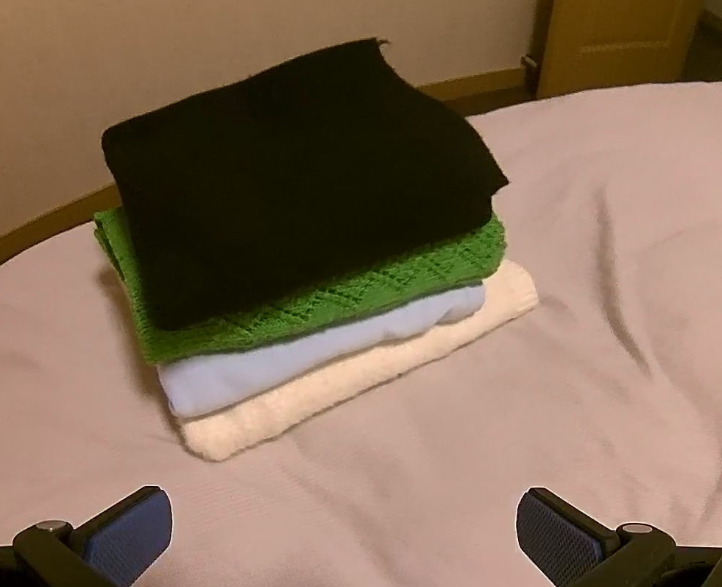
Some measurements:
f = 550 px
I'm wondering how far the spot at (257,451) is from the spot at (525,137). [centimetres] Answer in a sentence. The segment joining the spot at (525,137) and the spot at (257,451) has a length of 49cm.
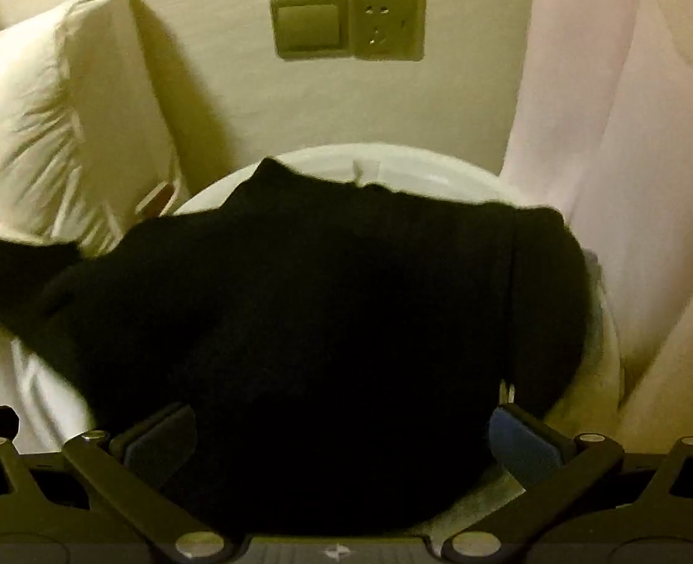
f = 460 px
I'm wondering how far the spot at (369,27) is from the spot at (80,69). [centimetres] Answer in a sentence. The segment joining the spot at (80,69) and the spot at (369,27) has a length of 32cm.
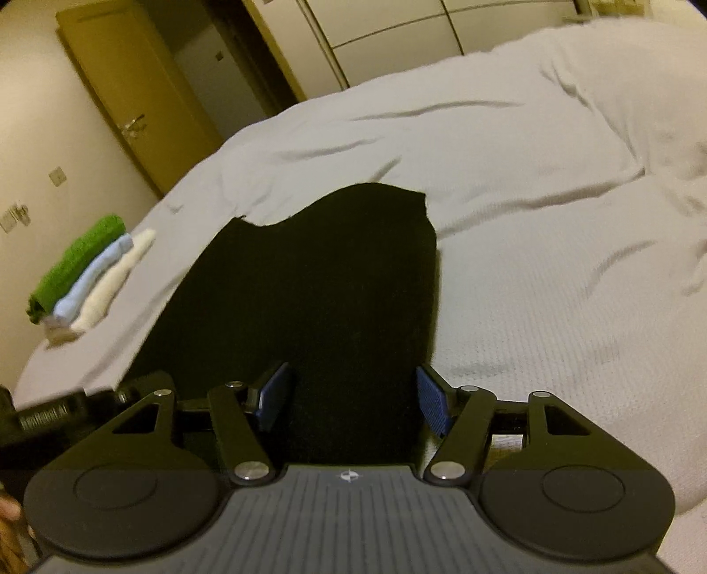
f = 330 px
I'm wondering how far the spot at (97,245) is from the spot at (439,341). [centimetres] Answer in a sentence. The segment joining the spot at (439,341) and the spot at (97,245) has a length of 70cm.
